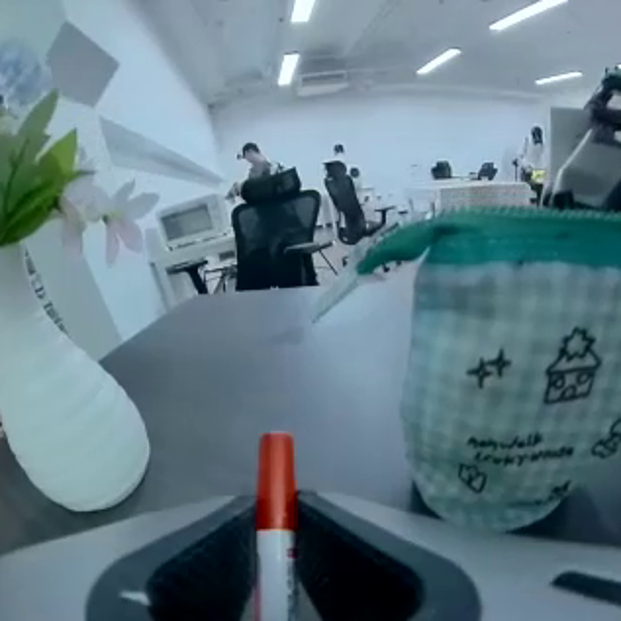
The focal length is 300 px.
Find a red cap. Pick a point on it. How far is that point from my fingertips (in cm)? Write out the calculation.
Where the fingertips would meet: at (292, 488), depth ≈ 11.0 cm
Red cap: at (277, 475), depth ≈ 10.6 cm
Forward = object depth - fingertip depth = 10.6 - 11.0 = -0.4 cm
Right of the fingertips ≈ -0.6 cm
Down from the fingertips ≈ -0.8 cm
Straight-line distance = sqrt(forward^2 + right^2 + down^2) = sqrt((-0.4)^2 + (-0.6)^2 + (-0.8)^2) = 1.1 cm
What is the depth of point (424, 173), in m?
4.421
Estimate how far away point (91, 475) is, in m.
0.184
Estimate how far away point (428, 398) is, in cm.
12.0
